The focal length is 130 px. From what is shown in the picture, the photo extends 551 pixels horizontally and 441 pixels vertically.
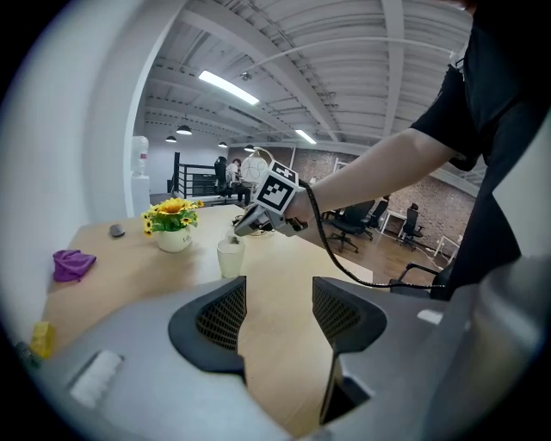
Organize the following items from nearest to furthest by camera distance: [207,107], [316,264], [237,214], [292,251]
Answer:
[316,264] → [292,251] → [237,214] → [207,107]

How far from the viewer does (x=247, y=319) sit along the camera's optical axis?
243mm

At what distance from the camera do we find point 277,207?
242mm

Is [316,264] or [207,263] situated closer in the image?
[207,263]

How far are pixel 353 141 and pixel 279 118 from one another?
281.4 cm

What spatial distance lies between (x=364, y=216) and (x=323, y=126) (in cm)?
278.7

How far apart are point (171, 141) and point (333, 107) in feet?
19.477

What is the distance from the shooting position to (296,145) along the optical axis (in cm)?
506.1

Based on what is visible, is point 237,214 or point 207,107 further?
point 207,107

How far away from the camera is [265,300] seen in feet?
0.988

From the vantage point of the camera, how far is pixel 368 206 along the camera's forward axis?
1.957 metres

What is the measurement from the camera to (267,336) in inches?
8.41

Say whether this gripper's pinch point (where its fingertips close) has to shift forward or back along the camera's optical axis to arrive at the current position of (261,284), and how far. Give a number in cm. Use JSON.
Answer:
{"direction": "forward", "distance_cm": 23.9}

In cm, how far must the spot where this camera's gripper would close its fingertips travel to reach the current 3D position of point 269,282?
29.1

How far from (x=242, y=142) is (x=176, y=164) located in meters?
3.514

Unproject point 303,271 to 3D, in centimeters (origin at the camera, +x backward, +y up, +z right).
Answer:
(-43.6, -19.1, 9.5)

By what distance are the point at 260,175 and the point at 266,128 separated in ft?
16.821

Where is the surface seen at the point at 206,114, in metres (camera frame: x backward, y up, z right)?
(-3.509, 3.647, -2.470)

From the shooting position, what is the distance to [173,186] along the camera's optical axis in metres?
3.293

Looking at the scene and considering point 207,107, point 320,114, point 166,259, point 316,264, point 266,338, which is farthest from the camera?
point 207,107

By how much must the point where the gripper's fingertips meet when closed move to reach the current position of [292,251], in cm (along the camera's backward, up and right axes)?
(-44.1, -9.1, 6.0)

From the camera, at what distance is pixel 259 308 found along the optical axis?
0.901ft

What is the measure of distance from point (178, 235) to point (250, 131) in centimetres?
587.6

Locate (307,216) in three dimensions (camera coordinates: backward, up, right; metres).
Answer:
(-0.266, 0.003, 0.065)

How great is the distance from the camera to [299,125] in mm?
3977

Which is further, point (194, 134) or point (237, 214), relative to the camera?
point (194, 134)

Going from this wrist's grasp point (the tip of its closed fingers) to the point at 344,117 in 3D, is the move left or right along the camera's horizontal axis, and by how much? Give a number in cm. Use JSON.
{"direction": "right", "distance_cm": 182.4}
